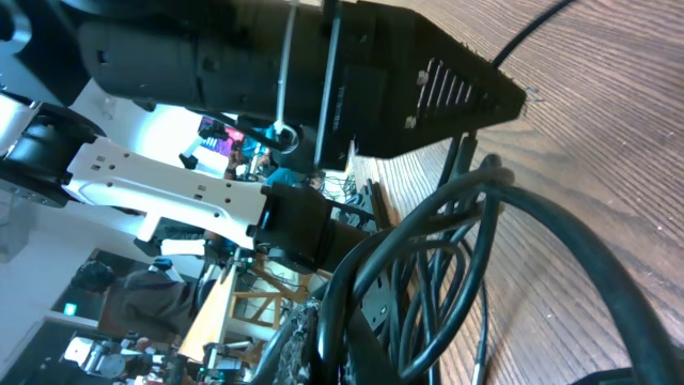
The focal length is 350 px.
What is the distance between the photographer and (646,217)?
0.201 meters

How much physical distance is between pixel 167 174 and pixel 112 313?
2.579 meters

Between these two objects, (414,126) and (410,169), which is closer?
(414,126)

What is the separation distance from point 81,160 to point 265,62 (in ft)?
0.943

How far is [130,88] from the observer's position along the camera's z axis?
0.508 feet

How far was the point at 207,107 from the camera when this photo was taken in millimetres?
162

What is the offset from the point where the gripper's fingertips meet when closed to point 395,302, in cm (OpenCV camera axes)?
(5.7, 7.6, 25.2)

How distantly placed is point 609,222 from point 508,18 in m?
0.295

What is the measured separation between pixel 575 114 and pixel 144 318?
109.90 inches

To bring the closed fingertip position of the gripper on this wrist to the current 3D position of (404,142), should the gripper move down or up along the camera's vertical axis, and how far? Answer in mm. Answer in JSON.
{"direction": "up", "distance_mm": 58}

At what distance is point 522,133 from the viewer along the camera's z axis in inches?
12.39

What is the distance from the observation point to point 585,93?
271 millimetres

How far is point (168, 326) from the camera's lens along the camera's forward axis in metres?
2.425

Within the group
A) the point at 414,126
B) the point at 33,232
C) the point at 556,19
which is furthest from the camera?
the point at 33,232

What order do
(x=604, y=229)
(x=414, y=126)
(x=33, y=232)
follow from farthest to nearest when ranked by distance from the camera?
(x=33, y=232), (x=604, y=229), (x=414, y=126)

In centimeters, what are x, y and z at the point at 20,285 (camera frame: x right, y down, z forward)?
(-343.7, 101.5, 371.0)

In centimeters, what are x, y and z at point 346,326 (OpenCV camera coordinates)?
(0.2, 3.0, 7.6)

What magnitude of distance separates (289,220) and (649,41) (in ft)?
1.069

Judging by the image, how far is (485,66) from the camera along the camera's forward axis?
16.3 cm

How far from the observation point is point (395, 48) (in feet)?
0.465

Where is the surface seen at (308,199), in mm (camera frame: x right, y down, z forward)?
(-33, 9, 377)

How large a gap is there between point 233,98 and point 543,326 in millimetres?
238

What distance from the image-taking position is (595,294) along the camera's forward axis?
209 millimetres

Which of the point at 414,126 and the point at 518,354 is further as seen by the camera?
the point at 518,354

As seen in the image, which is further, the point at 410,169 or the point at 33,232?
the point at 33,232

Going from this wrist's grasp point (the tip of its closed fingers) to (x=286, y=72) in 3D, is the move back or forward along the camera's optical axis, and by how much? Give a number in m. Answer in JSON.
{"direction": "forward", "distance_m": 0.051}

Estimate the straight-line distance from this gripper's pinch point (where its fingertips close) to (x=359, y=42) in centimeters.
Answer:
10.3
